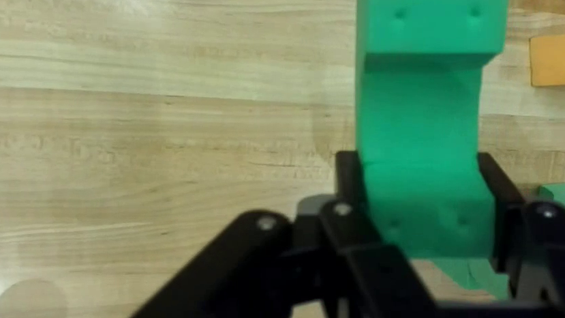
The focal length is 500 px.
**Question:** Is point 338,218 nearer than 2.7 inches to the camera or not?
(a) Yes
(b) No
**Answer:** (b)

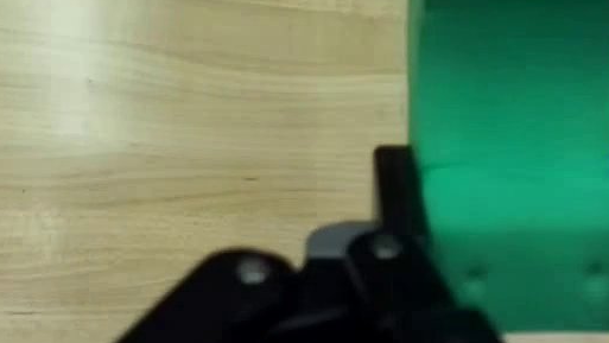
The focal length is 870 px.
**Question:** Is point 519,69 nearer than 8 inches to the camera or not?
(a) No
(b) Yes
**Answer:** (b)

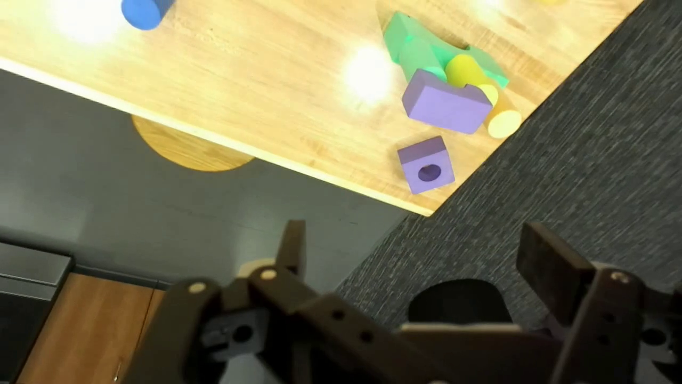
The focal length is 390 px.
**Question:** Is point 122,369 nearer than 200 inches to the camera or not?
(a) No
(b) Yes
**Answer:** (b)

